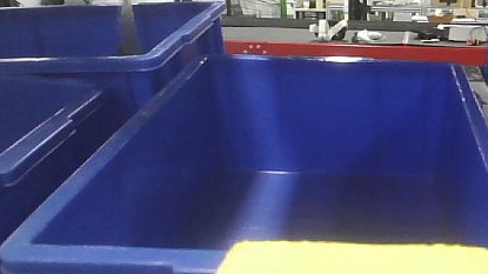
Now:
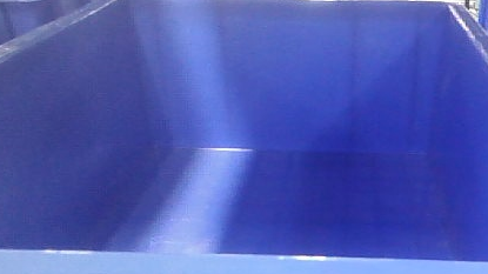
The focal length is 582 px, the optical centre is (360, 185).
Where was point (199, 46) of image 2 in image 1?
[260, 95]
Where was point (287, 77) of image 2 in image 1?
[326, 118]
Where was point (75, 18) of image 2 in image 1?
[178, 84]
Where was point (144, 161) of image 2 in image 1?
[217, 182]
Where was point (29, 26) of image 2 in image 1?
[146, 89]
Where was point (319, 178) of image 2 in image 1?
[350, 197]
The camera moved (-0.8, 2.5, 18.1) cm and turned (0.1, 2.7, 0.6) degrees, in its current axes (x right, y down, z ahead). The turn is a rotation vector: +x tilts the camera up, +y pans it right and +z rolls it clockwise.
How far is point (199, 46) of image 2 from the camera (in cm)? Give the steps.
Match in image 1: (260, 95)
Lens distortion: small
With the camera's turn undone = (260, 95) rotated by (-0.1, -2.7, -0.6) degrees = (231, 96)
Parallax in y = 96 - 46 = 50 px
Pixels from centre = 96 - 185 = -89 px
Depth = (focal length · move down - pixels from centre · move ahead) / parallax = (582 · 2.5 - (-89) · 18.1) / 50 = (1455 - (-1610.9)) / 50 = 3065.9 / 50 = 61.3 cm
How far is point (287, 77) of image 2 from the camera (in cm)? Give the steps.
Match in image 1: (326, 118)
Lens distortion: small
With the camera's turn undone = (326, 118) rotated by (-0.1, -2.7, -0.6) degrees = (298, 119)
Parallax in y = 119 - 77 = 42 px
Pixels from centre = 119 - 185 = -66 px
Depth = (focal length · move down - pixels from centre · move ahead) / parallax = (582 · 2.5 - (-66) · 18.1) / 42 = (1455 - (-1194.6)) / 42 = 2649.6 / 42 = 63.1 cm
